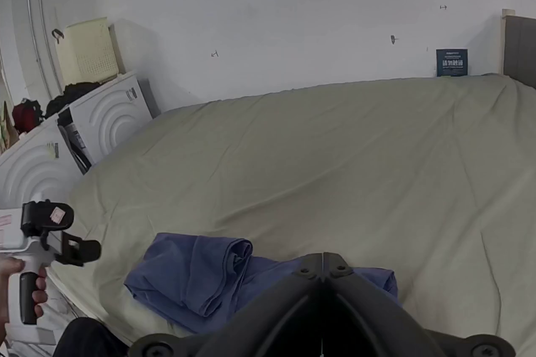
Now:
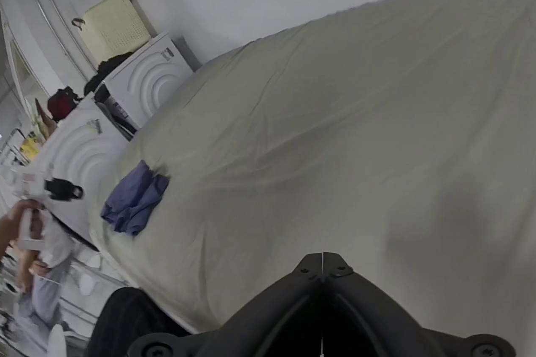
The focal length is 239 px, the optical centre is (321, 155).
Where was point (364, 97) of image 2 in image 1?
[304, 180]
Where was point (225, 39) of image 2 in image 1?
[187, 93]
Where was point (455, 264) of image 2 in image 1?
hidden
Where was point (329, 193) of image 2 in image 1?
[271, 254]
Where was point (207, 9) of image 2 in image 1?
[176, 60]
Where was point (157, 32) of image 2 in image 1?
[126, 69]
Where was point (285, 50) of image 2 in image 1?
[242, 121]
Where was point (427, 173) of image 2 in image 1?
[345, 243]
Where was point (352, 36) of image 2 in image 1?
[301, 118]
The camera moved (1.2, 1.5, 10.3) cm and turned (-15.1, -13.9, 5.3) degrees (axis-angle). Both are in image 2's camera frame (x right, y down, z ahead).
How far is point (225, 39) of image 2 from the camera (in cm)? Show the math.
Match in image 1: (187, 93)
Lens distortion: too large to triangulate
Depth by eye: about 131.9 cm
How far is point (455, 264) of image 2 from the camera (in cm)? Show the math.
Match in image 1: hidden, so can't triangulate
Depth by eye: about 18.2 cm
